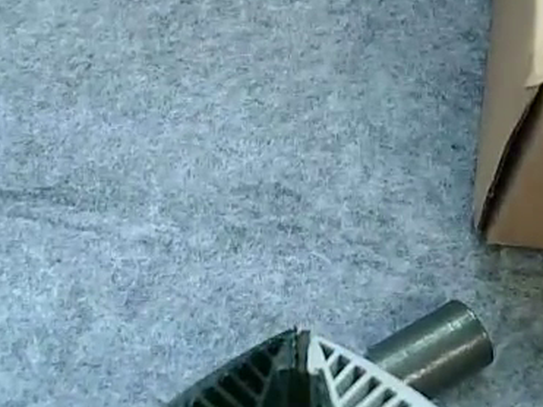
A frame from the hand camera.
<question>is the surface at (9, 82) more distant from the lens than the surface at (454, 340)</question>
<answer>Yes</answer>
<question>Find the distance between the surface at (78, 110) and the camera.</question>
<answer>About 8.1 inches</answer>
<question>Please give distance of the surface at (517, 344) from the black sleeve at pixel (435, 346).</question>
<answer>About 1.1 inches</answer>
